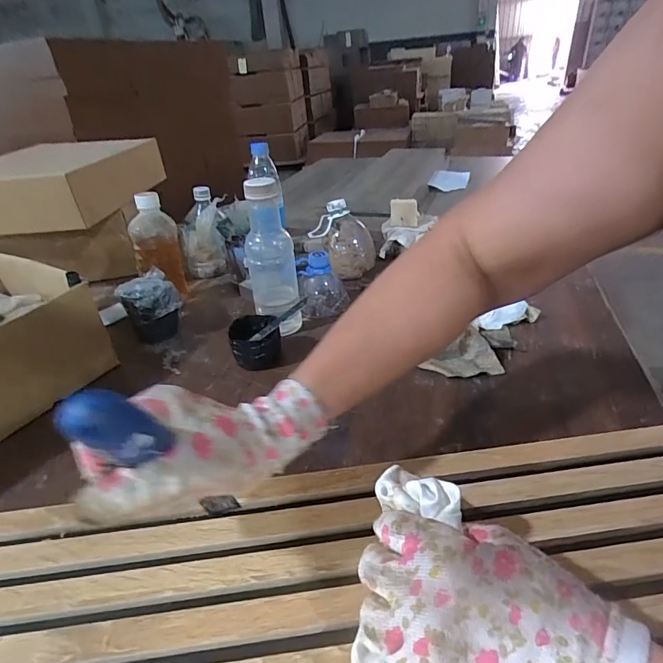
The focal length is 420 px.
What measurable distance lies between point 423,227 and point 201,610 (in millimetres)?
658

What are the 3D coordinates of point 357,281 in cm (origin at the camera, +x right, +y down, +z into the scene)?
(4.4, -8.7, 73.6)

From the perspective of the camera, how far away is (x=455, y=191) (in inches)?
54.78

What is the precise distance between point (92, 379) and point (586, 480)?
0.534 meters

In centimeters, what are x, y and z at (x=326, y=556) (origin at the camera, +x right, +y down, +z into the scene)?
(-0.3, 15.2, 28.8)

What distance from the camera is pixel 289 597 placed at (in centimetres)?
26.7

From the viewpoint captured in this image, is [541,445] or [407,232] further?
[407,232]

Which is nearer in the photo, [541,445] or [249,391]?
[541,445]

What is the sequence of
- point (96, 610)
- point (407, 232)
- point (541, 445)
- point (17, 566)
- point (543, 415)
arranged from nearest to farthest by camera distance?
point (96, 610) < point (17, 566) < point (541, 445) < point (543, 415) < point (407, 232)

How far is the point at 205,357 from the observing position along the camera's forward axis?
0.570 meters

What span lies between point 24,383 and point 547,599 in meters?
0.501

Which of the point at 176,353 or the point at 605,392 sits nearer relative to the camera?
the point at 605,392

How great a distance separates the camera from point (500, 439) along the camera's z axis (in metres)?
0.412

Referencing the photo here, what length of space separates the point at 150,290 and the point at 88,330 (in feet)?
0.318

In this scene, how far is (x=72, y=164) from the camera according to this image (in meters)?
0.889

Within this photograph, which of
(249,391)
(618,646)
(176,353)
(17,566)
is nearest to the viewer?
(618,646)

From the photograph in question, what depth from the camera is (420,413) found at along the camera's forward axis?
0.449 metres

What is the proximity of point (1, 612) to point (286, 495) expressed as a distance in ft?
0.627

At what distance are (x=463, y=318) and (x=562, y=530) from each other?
0.163 metres

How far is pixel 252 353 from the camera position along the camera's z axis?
519 mm

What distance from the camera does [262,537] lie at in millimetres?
304

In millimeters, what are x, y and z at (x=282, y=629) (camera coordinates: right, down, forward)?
(-29, 178, 253)

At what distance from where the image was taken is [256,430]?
260 mm
